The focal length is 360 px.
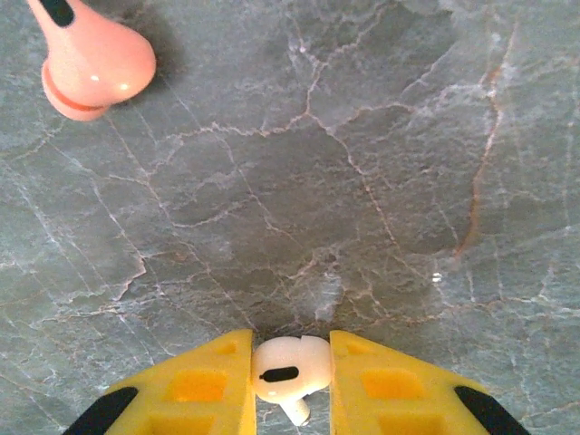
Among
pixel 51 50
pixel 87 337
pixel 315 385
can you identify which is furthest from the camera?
pixel 87 337

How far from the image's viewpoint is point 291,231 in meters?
0.080

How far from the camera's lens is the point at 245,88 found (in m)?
0.068

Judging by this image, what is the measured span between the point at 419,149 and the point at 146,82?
5.2 cm

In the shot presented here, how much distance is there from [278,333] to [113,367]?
2.38 inches

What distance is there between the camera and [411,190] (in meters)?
0.071

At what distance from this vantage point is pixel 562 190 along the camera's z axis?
0.066 meters

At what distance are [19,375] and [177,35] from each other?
134 mm

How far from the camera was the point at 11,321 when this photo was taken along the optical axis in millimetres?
113

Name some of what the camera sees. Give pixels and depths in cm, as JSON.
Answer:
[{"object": "white earbud", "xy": [288, 367], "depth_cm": 8.2}, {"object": "coral-pink earbud", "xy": [91, 62], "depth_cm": 5.8}]

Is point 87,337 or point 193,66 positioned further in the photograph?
point 87,337

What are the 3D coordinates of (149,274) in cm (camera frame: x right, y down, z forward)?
(-3.8, 1.6, 9.3)

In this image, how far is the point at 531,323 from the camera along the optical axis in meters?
0.080

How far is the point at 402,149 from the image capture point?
6.8 cm

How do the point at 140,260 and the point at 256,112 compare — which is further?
the point at 140,260

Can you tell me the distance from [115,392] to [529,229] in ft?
0.275

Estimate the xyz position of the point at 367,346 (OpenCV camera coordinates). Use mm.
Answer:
(17, 30, 80)

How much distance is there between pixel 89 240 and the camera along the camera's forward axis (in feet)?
0.302
